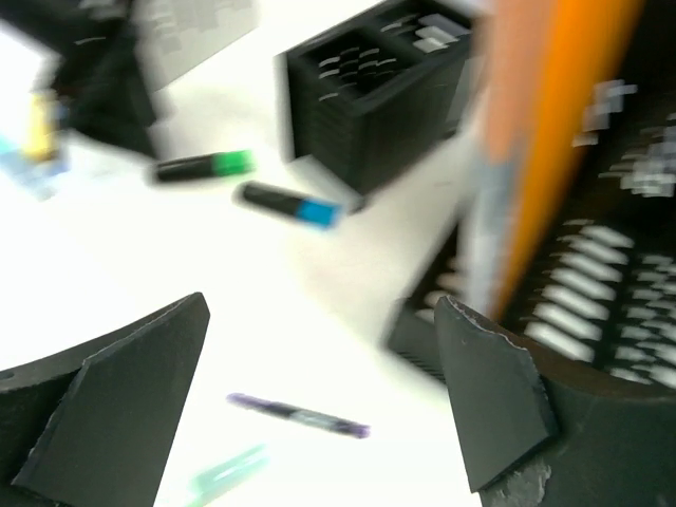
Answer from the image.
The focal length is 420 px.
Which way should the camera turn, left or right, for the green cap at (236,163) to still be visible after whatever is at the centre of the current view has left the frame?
Left

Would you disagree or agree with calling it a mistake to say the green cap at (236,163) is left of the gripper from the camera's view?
Disagree

